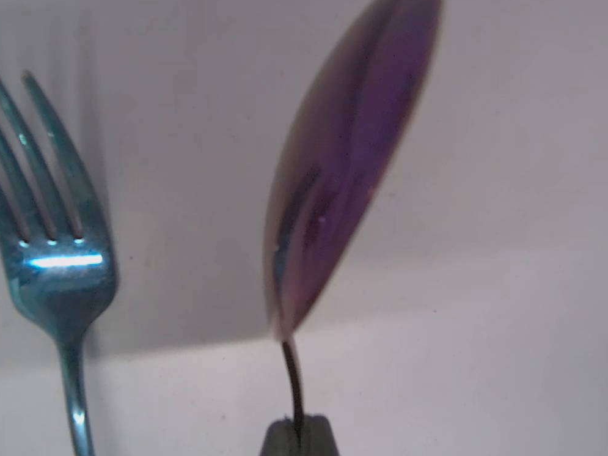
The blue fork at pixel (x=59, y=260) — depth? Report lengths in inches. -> 3.8 in
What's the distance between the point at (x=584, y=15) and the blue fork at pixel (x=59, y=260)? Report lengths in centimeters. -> 14.1 cm
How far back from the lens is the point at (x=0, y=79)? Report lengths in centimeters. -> 8.3 cm
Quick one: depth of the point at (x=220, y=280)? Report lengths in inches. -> 4.3 in
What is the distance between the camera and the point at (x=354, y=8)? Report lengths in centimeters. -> 9.1 cm
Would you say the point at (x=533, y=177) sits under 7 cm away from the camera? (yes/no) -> no
